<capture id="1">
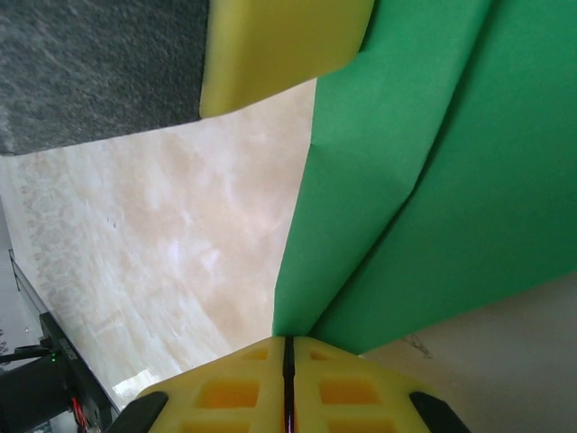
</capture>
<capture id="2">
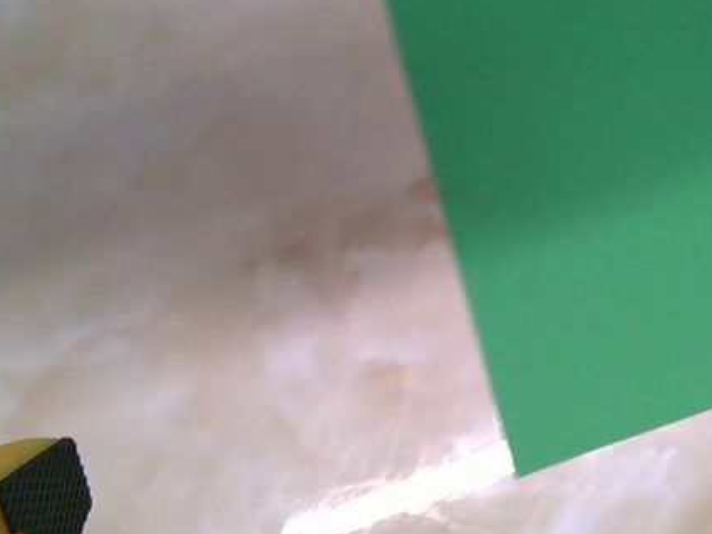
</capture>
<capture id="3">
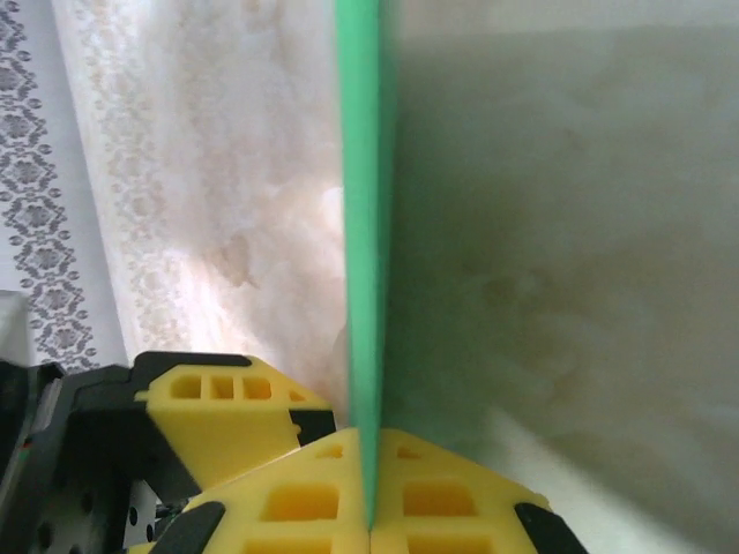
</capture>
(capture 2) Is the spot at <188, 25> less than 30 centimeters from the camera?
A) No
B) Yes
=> B)
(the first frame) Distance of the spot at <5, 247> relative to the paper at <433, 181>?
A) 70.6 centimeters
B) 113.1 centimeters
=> A)
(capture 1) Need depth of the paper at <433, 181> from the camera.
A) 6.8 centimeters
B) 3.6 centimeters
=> A)
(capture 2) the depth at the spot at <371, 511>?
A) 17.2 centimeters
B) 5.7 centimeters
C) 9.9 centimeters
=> A)
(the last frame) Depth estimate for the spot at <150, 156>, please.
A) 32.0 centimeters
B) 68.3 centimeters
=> A)
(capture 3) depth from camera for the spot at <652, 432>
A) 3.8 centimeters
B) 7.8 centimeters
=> B)
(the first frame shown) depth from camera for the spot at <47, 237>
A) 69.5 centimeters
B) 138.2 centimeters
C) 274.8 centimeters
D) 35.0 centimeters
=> D)
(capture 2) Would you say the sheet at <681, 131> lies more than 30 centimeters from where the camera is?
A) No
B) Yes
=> A)
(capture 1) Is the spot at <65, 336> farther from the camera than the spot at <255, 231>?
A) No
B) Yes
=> B)
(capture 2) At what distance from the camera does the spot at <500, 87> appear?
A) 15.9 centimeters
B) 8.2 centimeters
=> A)
